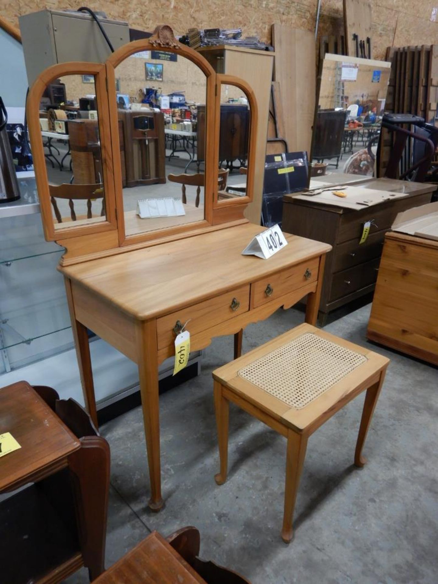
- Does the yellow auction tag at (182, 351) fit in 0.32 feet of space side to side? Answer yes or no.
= yes
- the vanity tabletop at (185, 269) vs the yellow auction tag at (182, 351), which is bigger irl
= vanity tabletop
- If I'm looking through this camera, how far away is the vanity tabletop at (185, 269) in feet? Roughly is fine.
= 5
